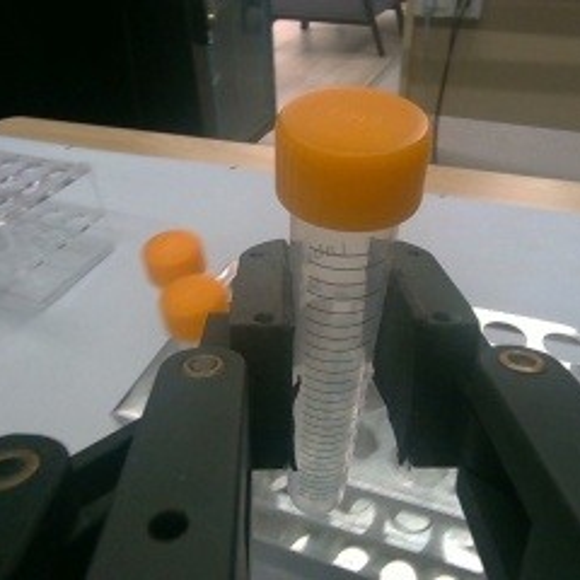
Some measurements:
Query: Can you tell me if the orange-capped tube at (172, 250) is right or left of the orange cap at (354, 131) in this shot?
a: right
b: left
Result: b
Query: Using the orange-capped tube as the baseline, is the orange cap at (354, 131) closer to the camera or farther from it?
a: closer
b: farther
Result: a
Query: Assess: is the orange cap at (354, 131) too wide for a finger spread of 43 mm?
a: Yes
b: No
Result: b
